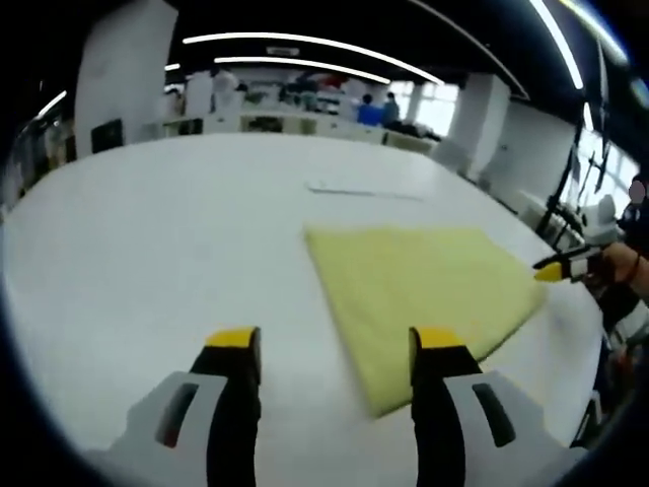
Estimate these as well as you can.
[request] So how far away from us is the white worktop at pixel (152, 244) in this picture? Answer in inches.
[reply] 7.6 in.
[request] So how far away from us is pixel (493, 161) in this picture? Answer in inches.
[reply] 126.2 in.
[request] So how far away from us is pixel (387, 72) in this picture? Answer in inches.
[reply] 185.1 in.
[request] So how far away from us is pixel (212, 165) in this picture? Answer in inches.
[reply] 16.6 in.
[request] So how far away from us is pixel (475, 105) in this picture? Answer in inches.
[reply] 117.5 in.
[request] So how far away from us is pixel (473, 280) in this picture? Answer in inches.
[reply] 9.5 in.
